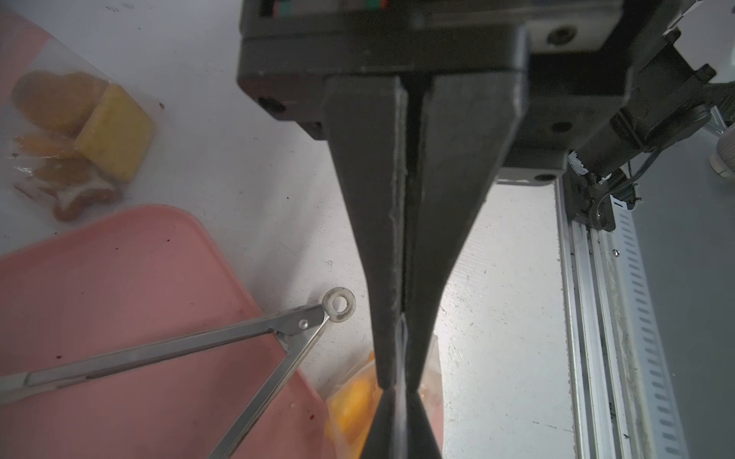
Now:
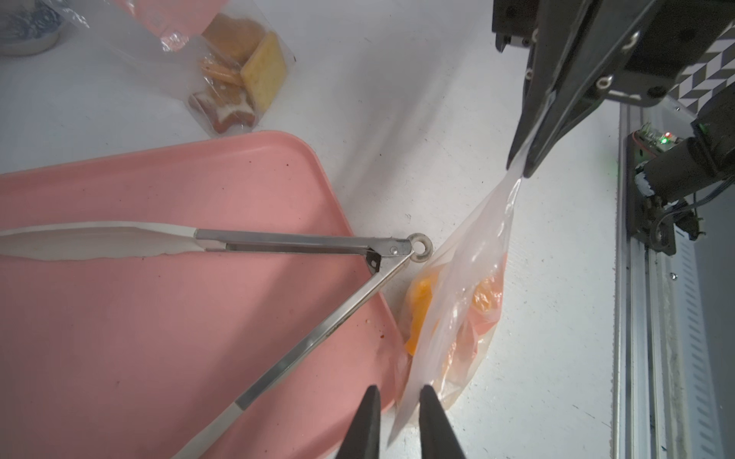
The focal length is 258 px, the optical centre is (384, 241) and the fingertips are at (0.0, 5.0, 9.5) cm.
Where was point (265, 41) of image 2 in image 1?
[105, 98]
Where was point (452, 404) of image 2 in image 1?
out of view
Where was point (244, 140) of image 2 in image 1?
[104, 225]
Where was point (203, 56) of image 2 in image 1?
[18, 133]
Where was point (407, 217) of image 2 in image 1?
[327, 264]
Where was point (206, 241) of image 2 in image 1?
[47, 384]
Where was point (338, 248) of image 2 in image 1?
[234, 339]
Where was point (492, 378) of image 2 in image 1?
[445, 421]
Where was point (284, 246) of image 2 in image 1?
[163, 357]
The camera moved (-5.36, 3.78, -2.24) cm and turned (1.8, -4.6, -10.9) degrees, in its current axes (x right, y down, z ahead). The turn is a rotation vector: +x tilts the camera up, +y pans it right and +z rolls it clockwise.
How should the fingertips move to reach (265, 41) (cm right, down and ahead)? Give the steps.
In image 1: (105, 98)
Lens distortion: small
Without the rotation = (105, 98) rotated by (-1.8, 4.6, 10.9) degrees = (178, 75)
Parallax in x = 178 − 265 = -87 px
Pixels from centre = 178 − 384 = -206 px
Depth = (focal length × move right − pixels from centre × move ahead) ÷ parallax = (258 × (-5.36) − (-206) × (-2.24)) ÷ (-87) = (-1382.88 − 461.44) ÷ (-87) = -1844.32 ÷ (-87) = 21.2 cm
Right of the camera ≈ -9.8 cm
Down from the camera ≈ -15.6 cm
Offset = (right, down, depth) − fingertips = (-9.8, -15.6, 21.2) − (0.0, 5.0, 9.5) = (-9.8, -20.6, 11.7) cm
Between the fingers? no
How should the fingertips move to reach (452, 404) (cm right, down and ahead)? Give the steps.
In image 1: out of view, so can't triangulate
Estimated depth ≈ 18.3 cm
Right of the camera ≈ 4.7 cm
Down from the camera ≈ 10.7 cm
Offset = (right, down, depth) − fingertips = (4.7, 10.7, 18.3) − (0.0, 5.0, 9.5) = (4.7, 5.7, 8.8) cm
Between the fingers? no
